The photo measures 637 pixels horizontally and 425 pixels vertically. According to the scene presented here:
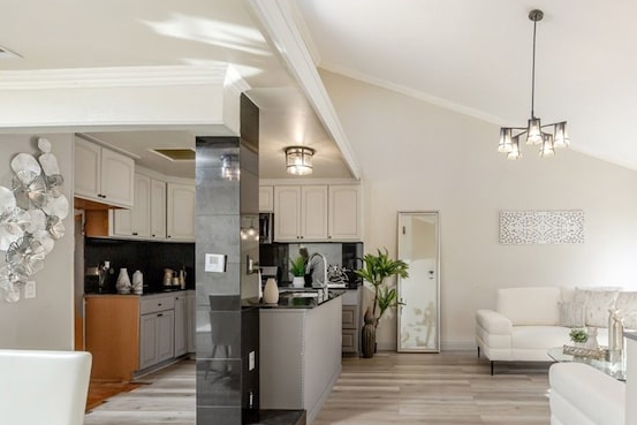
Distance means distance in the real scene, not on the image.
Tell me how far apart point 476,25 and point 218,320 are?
3.50 meters

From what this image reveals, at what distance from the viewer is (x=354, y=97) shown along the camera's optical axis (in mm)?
8336

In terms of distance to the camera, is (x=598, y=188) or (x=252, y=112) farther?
(x=598, y=188)

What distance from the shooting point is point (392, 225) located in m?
8.24

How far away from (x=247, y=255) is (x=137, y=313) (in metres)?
2.46

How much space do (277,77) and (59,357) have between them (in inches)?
76.3

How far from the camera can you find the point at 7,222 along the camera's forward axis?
367 cm

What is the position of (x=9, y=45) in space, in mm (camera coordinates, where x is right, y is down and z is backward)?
(-1489, -806, -2921)

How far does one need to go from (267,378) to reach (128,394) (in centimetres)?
182

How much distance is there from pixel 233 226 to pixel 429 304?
4.73 meters

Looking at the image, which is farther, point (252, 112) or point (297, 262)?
point (297, 262)

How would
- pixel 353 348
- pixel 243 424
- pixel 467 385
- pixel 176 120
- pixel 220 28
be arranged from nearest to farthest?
1. pixel 220 28
2. pixel 176 120
3. pixel 243 424
4. pixel 467 385
5. pixel 353 348

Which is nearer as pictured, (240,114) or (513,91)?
(240,114)

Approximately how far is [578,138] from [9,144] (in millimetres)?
6401

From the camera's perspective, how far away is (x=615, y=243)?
7.83 metres

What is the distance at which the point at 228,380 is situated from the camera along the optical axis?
155 inches

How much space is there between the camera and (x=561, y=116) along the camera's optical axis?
700 centimetres

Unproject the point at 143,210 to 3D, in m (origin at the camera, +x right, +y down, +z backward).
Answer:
(-1.98, -0.03, -6.86)

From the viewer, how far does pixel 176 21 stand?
2610 mm

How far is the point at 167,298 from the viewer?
6.75 m

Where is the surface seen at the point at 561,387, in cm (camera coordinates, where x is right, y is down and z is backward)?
(134, 97, -341)

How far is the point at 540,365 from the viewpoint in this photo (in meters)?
6.82

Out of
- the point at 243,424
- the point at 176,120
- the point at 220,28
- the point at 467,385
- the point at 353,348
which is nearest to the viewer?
the point at 220,28
